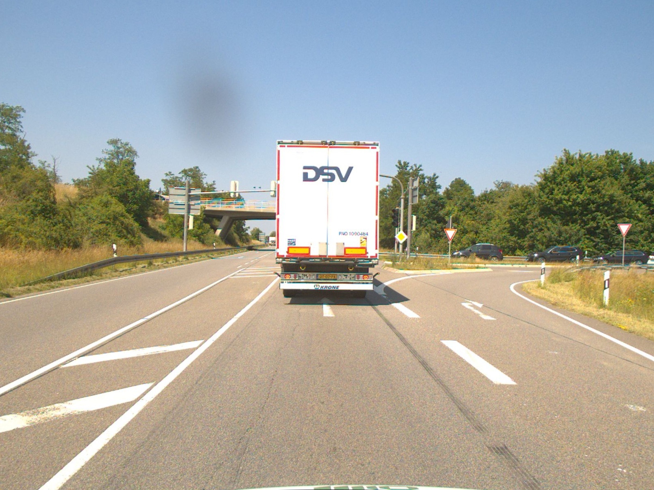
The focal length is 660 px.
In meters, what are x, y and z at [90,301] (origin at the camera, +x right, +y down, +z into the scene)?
(-5.79, 1.33, 16.23)

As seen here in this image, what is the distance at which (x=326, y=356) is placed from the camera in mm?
8674

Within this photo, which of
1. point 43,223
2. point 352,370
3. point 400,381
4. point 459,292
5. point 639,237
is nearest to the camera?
point 400,381

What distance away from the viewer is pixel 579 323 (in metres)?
13.3

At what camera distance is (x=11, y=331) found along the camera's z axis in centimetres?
1085

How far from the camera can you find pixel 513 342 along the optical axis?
33.5 feet

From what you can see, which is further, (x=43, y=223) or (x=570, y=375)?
(x=43, y=223)

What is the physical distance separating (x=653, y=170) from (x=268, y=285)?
52.5 m

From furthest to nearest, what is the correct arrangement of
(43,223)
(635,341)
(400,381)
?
(43,223)
(635,341)
(400,381)

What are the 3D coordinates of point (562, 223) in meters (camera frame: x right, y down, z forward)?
(22.39, -1.98, 62.65)

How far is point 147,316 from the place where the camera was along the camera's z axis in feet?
42.9

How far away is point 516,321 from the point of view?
13.0 meters

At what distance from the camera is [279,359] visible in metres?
8.46

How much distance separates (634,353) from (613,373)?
6.31 feet

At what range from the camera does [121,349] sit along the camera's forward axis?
8.95 metres

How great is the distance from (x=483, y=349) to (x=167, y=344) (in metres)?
4.58

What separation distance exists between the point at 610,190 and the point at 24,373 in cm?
6090

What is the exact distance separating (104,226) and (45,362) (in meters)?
38.1

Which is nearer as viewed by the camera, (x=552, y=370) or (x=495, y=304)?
(x=552, y=370)

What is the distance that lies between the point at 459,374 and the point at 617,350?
139 inches

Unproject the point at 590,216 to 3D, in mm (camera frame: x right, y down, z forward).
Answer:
(24709, -2585, 61722)

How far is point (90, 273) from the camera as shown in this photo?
25.8m

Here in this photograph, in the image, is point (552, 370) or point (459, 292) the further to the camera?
point (459, 292)
